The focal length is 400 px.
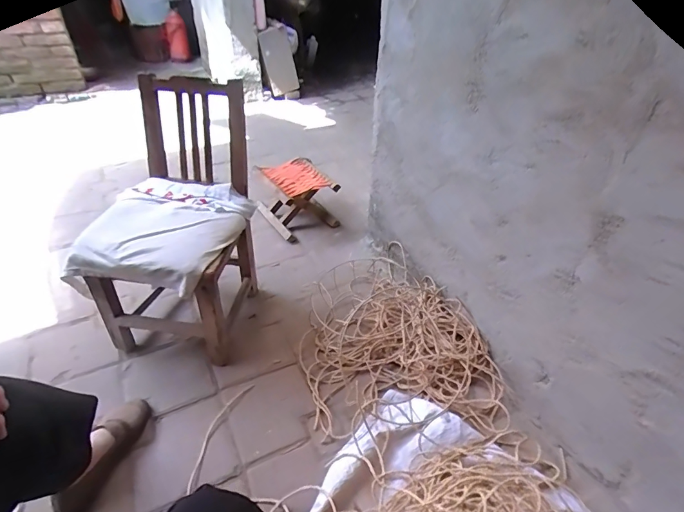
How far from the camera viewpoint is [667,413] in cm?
65.8

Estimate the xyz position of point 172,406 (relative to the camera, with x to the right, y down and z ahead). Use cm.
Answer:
(-39.2, 35.0, 92.0)

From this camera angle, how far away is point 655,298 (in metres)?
0.620

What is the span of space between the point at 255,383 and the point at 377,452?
0.342 metres

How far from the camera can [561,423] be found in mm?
864

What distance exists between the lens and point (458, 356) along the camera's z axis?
97.7 cm

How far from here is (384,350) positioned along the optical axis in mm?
1050

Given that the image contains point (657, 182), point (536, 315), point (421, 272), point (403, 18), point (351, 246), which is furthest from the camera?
point (351, 246)

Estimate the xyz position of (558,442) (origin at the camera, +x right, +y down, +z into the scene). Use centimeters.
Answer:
(47.8, 41.2, 87.5)

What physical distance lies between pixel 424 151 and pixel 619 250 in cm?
51.3

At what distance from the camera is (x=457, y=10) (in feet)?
2.681

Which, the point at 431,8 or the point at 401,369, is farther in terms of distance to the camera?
the point at 401,369

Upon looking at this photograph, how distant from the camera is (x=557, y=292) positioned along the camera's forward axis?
2.548ft

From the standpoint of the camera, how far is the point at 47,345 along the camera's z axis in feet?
3.438

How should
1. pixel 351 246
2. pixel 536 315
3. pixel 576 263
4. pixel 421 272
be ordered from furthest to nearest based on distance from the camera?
pixel 351 246
pixel 421 272
pixel 536 315
pixel 576 263

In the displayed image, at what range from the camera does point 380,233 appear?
1342mm

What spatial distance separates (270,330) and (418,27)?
2.828 ft

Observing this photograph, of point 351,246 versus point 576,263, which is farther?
point 351,246

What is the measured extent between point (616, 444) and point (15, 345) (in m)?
1.435

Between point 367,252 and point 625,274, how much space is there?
2.814 ft

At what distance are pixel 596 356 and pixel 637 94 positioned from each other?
46.5 centimetres

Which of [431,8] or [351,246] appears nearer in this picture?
[431,8]

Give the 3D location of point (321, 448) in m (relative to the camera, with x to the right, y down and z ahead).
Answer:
(-0.044, 0.420, 0.864)
